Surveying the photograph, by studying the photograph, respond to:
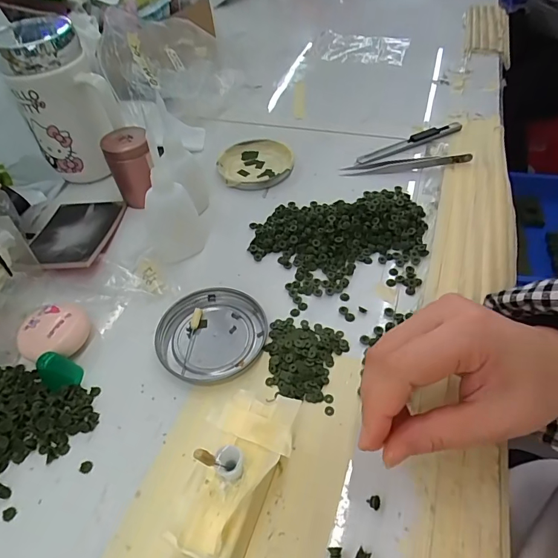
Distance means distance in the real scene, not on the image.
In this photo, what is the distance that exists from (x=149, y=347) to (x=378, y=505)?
0.601ft

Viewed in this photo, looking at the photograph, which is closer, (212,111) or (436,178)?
(436,178)

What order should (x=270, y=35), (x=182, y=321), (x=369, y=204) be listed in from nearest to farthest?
(x=182, y=321), (x=369, y=204), (x=270, y=35)

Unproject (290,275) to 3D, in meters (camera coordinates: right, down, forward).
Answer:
(0.009, -0.003, 0.342)

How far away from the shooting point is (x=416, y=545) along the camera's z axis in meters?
0.21

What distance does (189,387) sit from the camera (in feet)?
0.93

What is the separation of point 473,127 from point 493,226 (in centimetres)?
16.4

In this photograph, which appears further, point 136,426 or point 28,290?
point 28,290

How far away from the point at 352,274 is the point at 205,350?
132mm

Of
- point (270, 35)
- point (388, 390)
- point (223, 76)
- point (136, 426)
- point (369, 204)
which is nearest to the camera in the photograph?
point (388, 390)

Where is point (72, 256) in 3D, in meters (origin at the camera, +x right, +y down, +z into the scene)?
(-0.174, -0.019, 0.352)

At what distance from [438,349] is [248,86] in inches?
19.77

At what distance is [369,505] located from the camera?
0.23 meters

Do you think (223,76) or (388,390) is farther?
(223,76)

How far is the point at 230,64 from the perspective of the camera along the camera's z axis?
2.006ft

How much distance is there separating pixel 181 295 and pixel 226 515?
172 millimetres

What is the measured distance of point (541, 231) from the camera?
101.0 centimetres

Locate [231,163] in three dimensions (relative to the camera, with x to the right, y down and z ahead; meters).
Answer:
(-0.051, -0.126, 0.458)

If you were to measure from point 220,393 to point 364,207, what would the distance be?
0.20 m

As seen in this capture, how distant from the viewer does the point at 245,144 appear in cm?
47.1

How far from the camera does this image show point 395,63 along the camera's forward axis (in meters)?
0.60

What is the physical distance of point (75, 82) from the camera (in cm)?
38.3

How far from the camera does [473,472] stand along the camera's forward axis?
236mm
